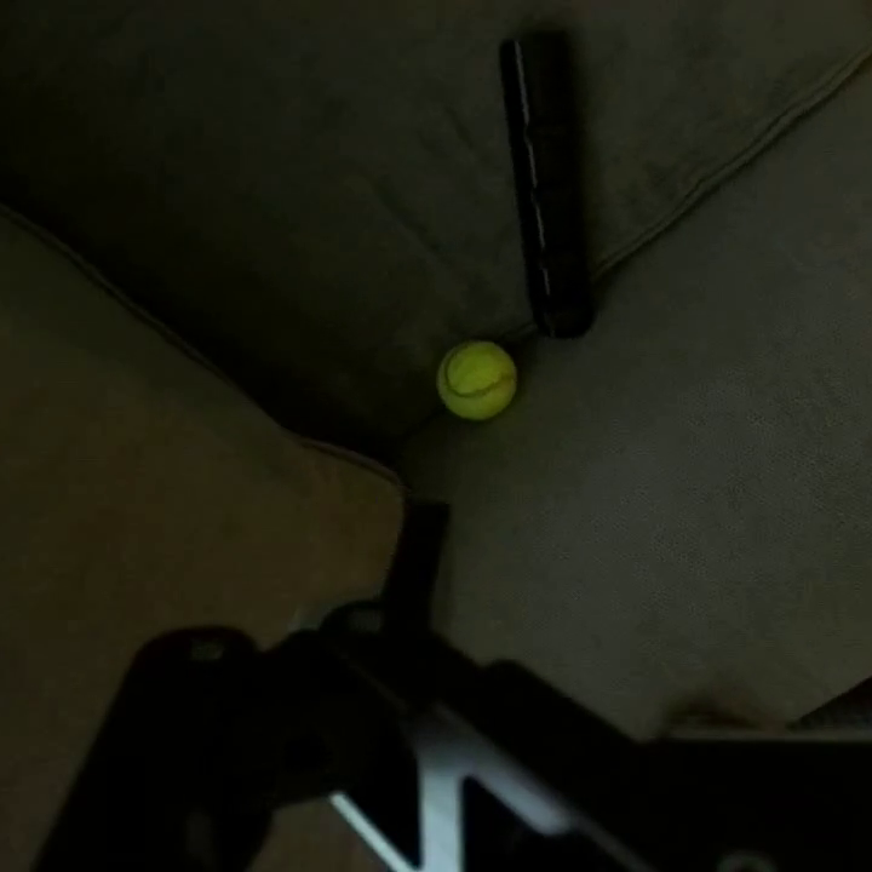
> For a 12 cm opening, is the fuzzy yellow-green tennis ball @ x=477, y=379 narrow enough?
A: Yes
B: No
A: Yes
